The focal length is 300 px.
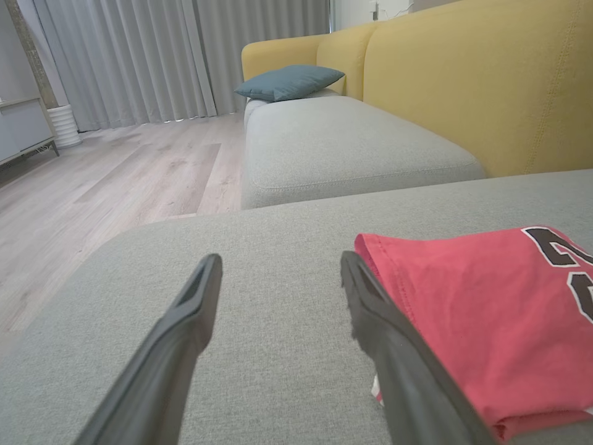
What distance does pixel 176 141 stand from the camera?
262.6 centimetres

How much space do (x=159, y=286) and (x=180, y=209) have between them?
1.137m

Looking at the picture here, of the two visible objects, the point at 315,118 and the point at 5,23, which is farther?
the point at 5,23

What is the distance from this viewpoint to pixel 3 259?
111.7 centimetres

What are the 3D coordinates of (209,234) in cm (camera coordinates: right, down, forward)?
(-12.5, 1.7, 42.7)

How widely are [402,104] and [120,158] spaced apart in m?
2.113

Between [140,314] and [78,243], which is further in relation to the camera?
[78,243]

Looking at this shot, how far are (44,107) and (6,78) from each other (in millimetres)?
451

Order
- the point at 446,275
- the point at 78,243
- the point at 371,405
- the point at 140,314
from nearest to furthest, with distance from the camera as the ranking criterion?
the point at 371,405
the point at 446,275
the point at 140,314
the point at 78,243

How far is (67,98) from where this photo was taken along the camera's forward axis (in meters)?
3.349

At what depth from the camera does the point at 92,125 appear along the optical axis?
3540mm

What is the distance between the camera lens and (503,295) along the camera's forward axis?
0.728ft

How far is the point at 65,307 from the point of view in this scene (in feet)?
1.070

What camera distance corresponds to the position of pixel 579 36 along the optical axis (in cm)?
54.6

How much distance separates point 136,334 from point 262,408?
0.478 ft

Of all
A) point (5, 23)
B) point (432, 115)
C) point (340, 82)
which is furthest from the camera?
point (5, 23)

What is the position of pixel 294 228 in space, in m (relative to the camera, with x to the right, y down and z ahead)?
(-0.003, 0.009, 0.413)

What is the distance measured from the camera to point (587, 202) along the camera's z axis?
403 millimetres

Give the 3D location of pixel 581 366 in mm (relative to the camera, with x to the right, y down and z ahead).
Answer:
(185, 94, 192)

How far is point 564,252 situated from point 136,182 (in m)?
1.950

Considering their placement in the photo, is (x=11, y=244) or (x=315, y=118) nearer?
(x=315, y=118)

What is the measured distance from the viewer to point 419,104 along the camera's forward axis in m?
1.048

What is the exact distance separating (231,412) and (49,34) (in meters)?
4.428
